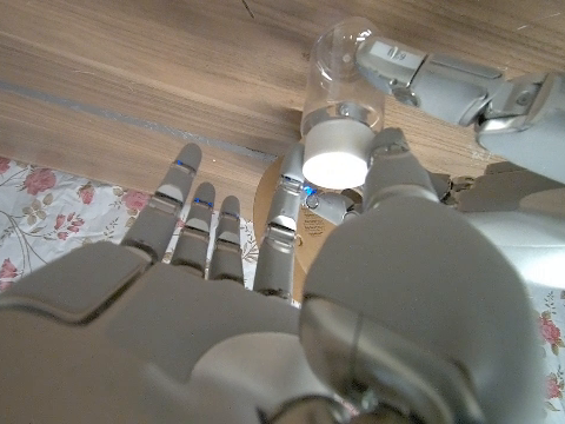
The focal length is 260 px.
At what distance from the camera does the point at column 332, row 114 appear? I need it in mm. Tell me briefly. The z-distance from the camera to the point at column 332, row 114 is 153 mm.
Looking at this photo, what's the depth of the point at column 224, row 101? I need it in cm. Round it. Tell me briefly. From the viewpoint of this photo, the point at column 224, row 101 is 32 cm away.
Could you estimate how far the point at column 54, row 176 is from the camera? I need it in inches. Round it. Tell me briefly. In this image, the depth of the point at column 54, row 176 is roughly 21 in.
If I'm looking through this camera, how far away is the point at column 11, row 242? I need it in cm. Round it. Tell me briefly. From the lens, the point at column 11, row 242 is about 47 cm away.
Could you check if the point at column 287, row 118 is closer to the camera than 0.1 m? No.
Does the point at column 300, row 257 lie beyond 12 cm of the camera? Yes.
